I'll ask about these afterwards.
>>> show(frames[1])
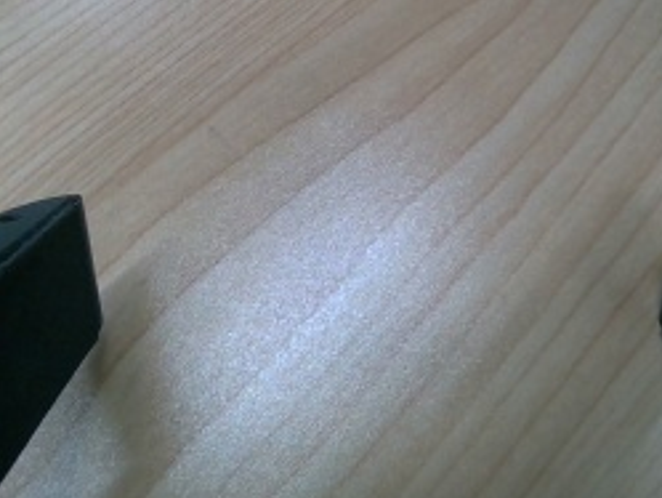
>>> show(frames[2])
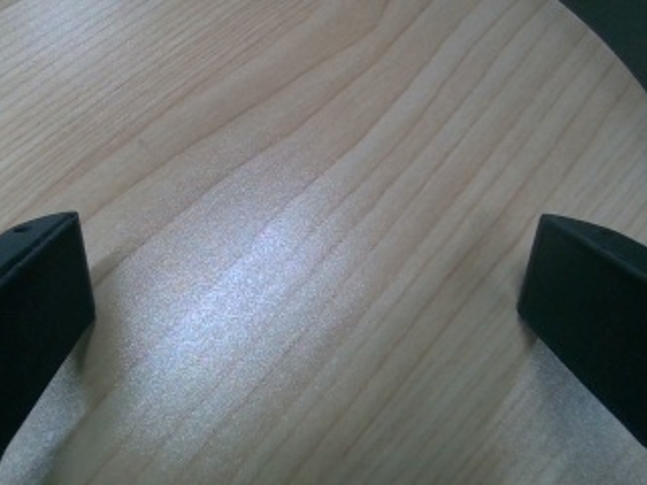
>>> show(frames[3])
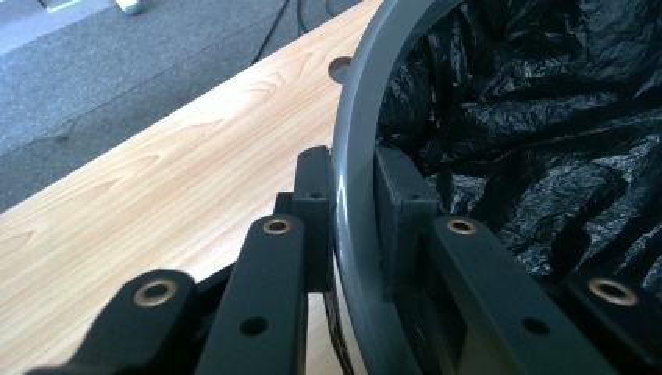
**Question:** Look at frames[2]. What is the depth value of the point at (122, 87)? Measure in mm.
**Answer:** 114 millimeters

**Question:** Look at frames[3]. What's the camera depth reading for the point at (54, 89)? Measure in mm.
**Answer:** 1150 millimeters

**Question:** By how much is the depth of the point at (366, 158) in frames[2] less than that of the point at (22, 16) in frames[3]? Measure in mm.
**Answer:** 1144 millimeters

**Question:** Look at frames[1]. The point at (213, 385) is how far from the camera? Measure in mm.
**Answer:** 97 millimeters

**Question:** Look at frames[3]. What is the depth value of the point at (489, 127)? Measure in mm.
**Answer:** 192 millimeters

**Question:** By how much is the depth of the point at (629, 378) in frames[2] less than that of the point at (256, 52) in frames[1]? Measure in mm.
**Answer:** 51 millimeters

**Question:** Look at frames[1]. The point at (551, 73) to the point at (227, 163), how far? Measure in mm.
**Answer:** 69 millimeters

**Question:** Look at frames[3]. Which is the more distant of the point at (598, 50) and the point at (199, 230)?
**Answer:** the point at (199, 230)

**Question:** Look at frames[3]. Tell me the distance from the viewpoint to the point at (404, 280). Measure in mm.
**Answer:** 86 millimeters

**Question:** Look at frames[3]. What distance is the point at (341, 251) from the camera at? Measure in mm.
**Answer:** 92 millimeters

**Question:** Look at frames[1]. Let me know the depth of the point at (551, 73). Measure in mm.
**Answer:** 117 millimeters

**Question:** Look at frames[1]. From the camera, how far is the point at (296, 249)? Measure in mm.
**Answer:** 105 millimeters

